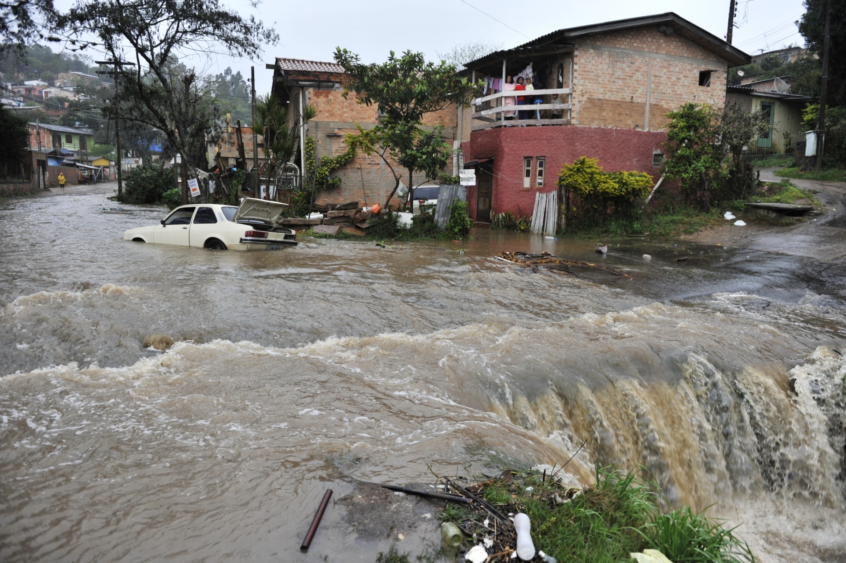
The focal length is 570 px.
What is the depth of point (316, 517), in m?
3.112
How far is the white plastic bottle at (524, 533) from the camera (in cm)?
300.8
